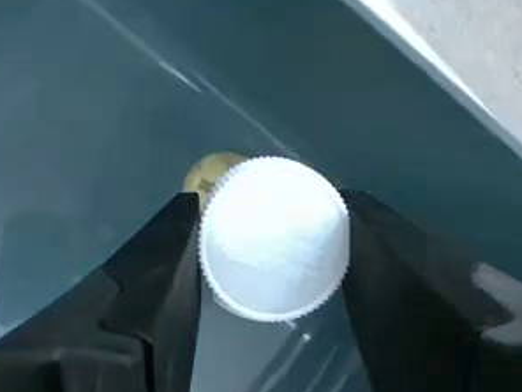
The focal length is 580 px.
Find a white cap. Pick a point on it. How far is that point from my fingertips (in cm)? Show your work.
Where the fingertips would meet: pixel (281, 220), depth ~ 10.9 cm
White cap: pixel (274, 235), depth ~ 9.8 cm
Forward = object depth - fingertip depth = 9.8 - 10.9 = -1.1 cm
Right of the fingertips ~ -0.2 cm
Down from the fingertips ~ 0.1 cm
Distance = sqrt(forward**2 + right**2 + down**2) = sqrt((-1.1)**2 + (-0.2)**2 + 0.1**2) = 1.1 cm
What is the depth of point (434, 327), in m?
0.073
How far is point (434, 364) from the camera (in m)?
0.073
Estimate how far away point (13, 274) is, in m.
0.172
